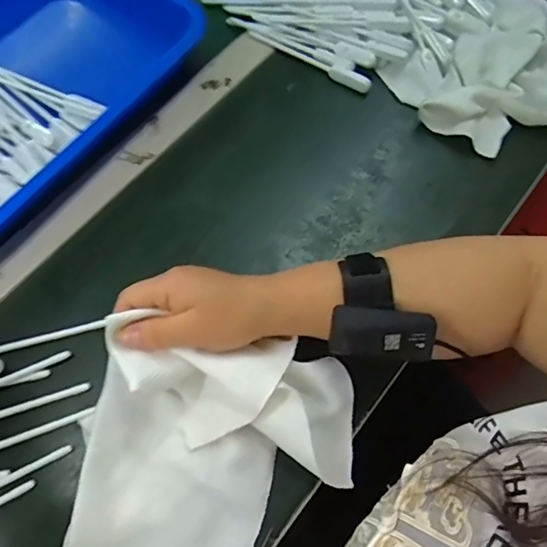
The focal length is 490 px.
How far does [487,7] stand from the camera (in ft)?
1.653

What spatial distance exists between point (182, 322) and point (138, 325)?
0.103 feet

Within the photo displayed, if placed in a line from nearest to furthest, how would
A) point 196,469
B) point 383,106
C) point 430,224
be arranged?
point 196,469
point 430,224
point 383,106

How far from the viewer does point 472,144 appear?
457 millimetres

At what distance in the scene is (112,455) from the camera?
35.6cm

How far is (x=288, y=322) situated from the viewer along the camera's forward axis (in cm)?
35.7

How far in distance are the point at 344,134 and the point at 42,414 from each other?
0.369 meters

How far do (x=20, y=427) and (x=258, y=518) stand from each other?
19.4cm

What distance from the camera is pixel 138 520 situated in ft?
1.124

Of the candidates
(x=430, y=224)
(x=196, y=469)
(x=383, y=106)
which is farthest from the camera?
(x=383, y=106)

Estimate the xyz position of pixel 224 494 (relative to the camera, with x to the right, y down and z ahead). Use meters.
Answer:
(-0.035, 0.156, 0.343)

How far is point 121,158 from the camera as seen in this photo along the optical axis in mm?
476

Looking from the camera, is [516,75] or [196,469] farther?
[516,75]

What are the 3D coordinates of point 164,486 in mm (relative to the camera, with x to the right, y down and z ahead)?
(-77, 152, 347)

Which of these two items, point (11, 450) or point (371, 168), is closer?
point (11, 450)

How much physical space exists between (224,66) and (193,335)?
1.028 feet

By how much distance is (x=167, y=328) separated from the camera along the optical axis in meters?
0.337

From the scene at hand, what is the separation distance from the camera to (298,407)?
34.5cm

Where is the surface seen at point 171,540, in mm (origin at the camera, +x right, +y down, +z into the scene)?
(-71, 187, 339)

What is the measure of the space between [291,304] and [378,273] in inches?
2.58

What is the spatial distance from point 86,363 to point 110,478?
9.4 centimetres

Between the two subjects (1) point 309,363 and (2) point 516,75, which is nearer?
(1) point 309,363

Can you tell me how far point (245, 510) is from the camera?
0.344 meters
